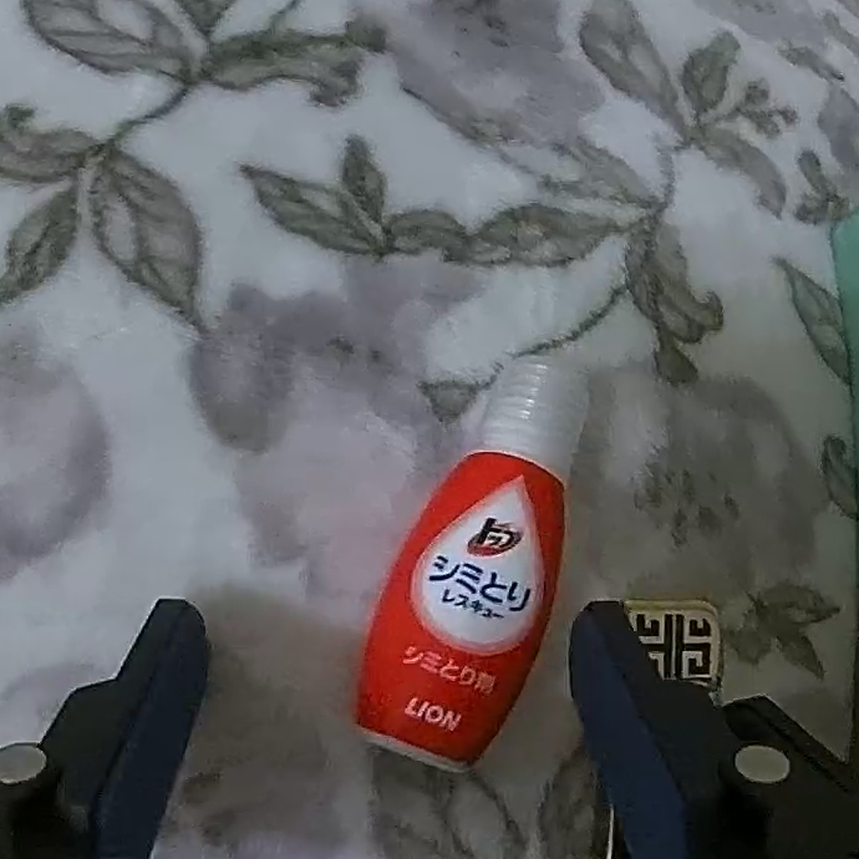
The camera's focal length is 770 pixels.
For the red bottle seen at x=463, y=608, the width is 2.6 centimetres.
